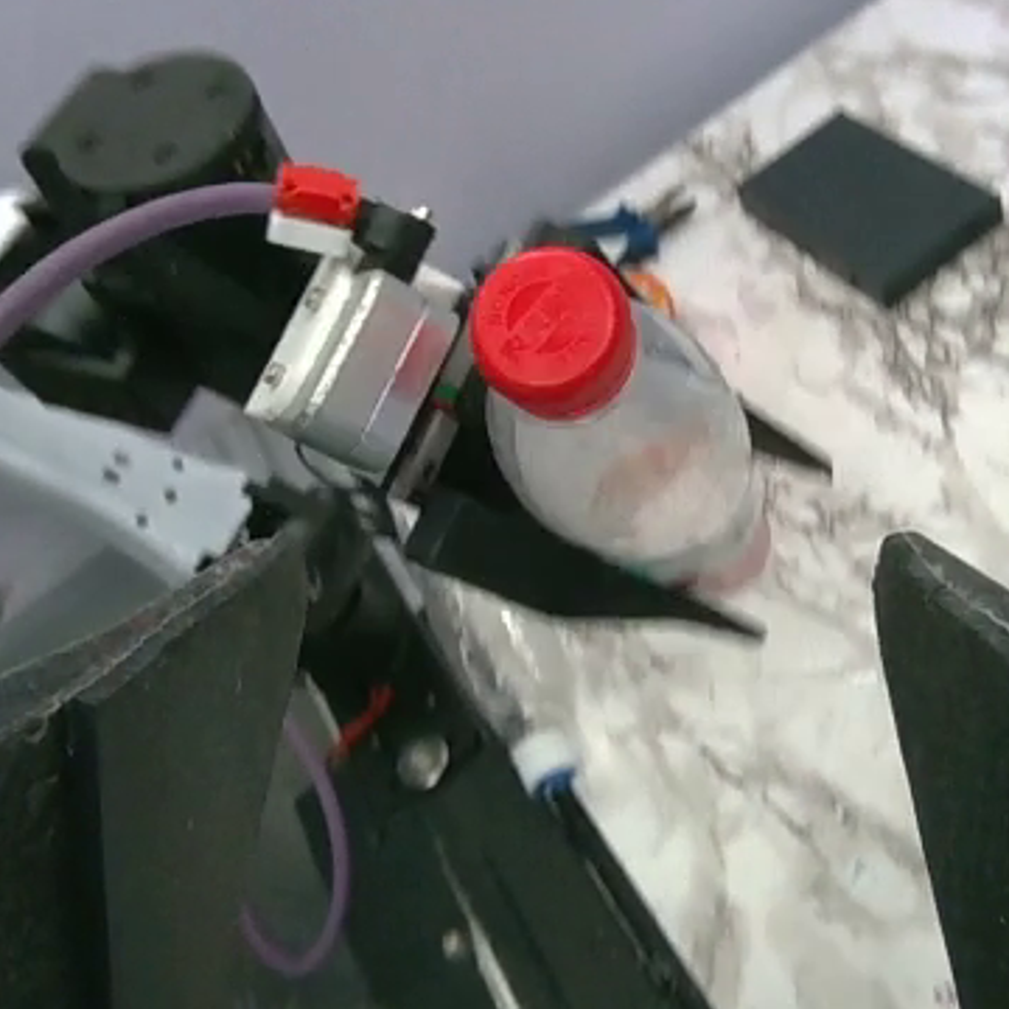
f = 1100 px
<question>Find the true width of the red cap @ (553, 337).</question>
<answer>approximately 31 mm</answer>
<question>Which one is farther, camera-wise: the red-labelled bottle or the red cap @ (553, 337)?</question>
<answer>the red-labelled bottle</answer>
